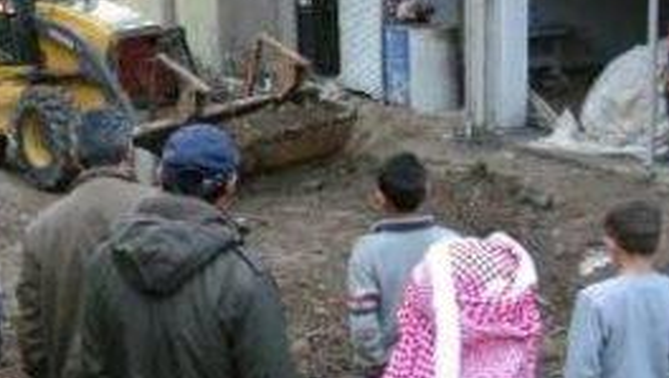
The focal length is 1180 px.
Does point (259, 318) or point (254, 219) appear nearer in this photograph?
point (259, 318)

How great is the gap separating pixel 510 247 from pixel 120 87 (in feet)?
30.9

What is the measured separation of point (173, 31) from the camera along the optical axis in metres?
11.6

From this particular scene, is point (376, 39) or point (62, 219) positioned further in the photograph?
point (376, 39)

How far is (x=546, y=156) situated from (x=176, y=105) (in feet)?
12.5

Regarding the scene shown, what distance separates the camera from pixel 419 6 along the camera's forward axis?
15.4m

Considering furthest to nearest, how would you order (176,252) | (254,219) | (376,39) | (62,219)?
(376,39), (254,219), (62,219), (176,252)

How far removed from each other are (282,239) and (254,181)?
59.0 inches

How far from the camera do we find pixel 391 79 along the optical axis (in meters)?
15.6

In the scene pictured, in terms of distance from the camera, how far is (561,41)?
16.7m

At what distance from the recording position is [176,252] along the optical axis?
2.81 meters

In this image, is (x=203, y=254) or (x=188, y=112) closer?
(x=203, y=254)

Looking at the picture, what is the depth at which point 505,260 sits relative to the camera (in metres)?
1.91

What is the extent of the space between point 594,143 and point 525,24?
1708mm

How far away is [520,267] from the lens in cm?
190

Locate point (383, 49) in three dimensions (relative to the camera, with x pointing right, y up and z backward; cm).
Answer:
(63, 182, -1561)

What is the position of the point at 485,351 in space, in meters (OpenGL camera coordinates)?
(0.23, -0.25, -1.84)

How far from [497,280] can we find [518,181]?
9.10 meters

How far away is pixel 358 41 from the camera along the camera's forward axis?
16300 mm

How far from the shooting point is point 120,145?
379 cm

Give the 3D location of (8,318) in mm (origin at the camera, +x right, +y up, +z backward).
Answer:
(-2132, -850, -7524)

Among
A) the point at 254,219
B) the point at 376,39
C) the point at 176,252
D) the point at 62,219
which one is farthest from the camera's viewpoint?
the point at 376,39

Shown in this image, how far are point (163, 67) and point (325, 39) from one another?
22.9 feet
